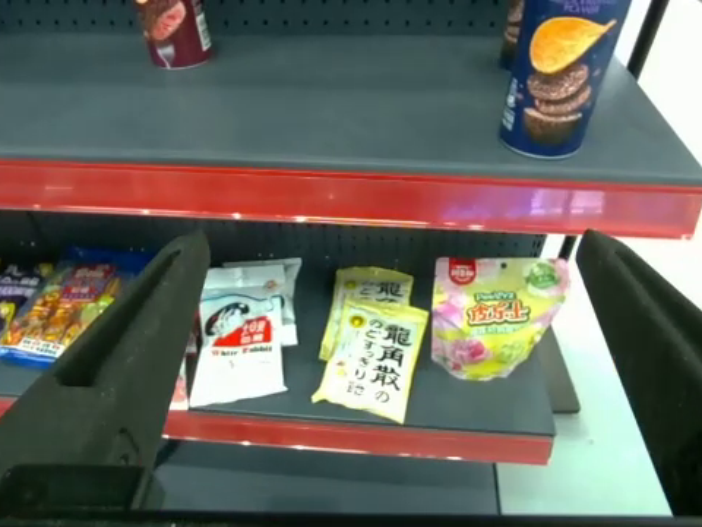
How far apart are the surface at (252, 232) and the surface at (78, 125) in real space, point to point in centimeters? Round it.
42 centimeters.

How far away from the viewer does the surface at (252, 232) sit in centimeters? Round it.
82 centimeters.

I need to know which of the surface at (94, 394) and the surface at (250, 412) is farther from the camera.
The surface at (250, 412).

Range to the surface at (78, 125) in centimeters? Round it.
41 centimeters.

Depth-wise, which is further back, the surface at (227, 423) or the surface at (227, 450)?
The surface at (227, 450).

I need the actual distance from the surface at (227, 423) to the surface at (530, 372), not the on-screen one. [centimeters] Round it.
45 centimeters.

